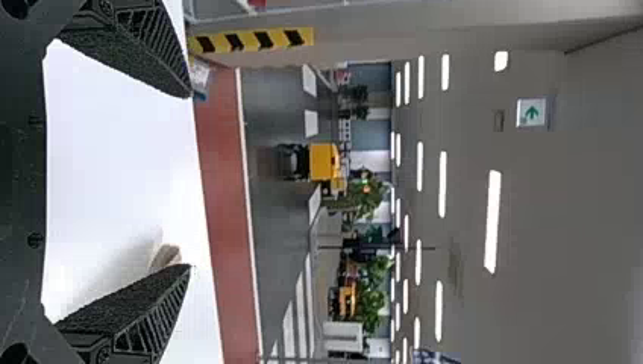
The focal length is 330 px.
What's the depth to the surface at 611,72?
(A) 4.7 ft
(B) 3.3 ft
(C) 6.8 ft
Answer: (C)
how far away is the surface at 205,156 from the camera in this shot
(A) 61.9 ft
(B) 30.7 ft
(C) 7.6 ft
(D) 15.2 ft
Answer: (C)
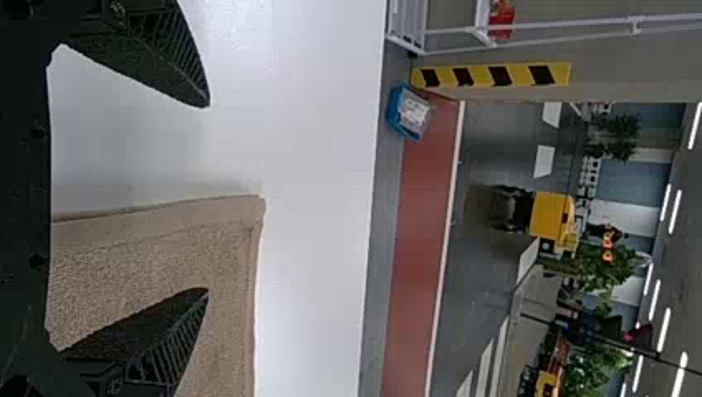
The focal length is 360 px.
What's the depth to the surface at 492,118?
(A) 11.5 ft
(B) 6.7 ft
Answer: (A)
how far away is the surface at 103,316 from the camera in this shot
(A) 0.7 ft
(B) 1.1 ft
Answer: (A)
